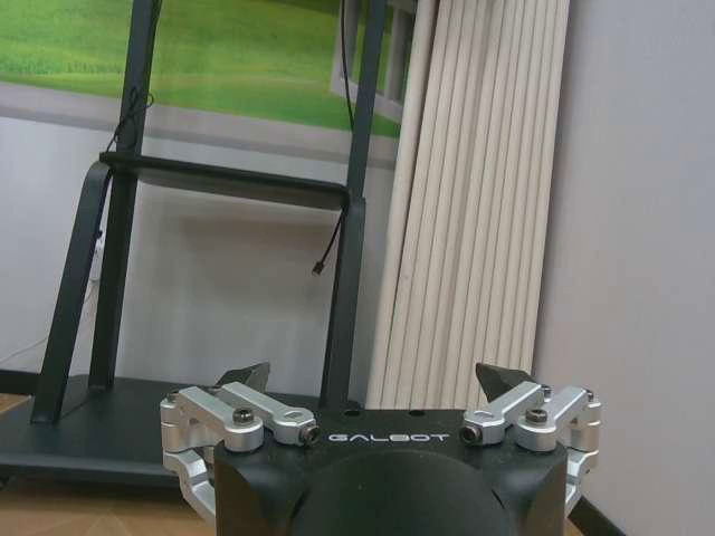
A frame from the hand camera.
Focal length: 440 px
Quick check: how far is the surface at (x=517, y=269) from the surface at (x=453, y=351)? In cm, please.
25.0 centimetres

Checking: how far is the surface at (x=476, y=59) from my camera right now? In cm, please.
Somewhere near 102.0 centimetres.

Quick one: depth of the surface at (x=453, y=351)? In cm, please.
Close to 102.3 centimetres.

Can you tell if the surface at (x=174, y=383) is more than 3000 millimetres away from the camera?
No.

